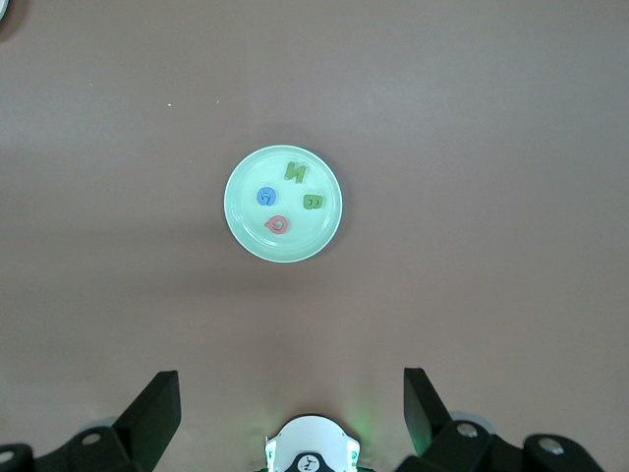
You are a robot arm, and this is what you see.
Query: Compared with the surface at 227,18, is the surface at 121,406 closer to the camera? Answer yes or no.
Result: no
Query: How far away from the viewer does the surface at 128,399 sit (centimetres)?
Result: 75.7 cm
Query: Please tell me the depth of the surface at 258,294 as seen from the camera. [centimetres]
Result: 69.9 cm
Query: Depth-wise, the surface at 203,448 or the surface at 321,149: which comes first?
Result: the surface at 321,149
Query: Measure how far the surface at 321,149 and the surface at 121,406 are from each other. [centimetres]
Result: 64.5 cm
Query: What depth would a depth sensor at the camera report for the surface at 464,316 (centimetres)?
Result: 69.7 cm
